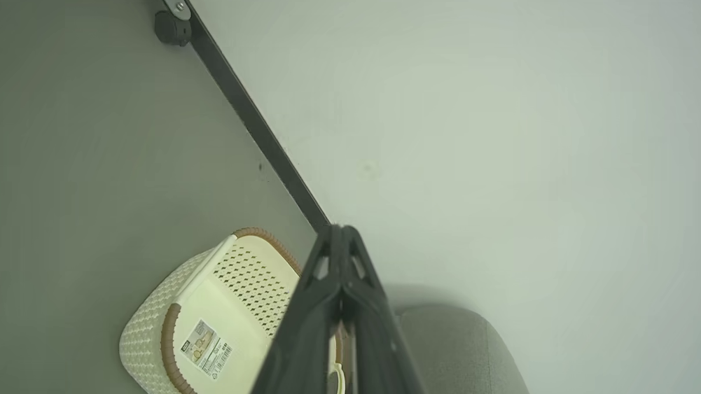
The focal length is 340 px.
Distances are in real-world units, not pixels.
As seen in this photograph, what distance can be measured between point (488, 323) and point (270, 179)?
0.613 m

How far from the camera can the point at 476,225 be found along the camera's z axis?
72.9 cm

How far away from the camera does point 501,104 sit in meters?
0.602

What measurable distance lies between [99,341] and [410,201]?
23.26 inches

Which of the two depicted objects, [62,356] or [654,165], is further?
[654,165]

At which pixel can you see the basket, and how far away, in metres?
(152, 328), 0.345 metres

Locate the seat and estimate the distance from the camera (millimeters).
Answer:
[454, 348], 702 millimeters

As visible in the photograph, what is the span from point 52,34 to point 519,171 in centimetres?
77.6

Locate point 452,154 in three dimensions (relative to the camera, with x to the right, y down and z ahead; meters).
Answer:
(0.195, -0.081, 0.667)

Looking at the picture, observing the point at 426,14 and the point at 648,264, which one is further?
the point at 648,264

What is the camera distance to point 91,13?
510mm

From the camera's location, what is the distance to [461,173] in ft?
2.236

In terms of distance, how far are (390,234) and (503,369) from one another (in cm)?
37.2

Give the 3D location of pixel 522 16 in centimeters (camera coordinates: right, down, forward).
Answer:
(25.9, -27.2, 53.5)

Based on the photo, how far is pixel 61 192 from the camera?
15.86 inches

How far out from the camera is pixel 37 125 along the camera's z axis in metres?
0.403

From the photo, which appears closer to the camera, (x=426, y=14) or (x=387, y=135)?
(x=426, y=14)

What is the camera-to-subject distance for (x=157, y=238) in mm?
494

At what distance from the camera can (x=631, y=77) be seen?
52.8 centimetres
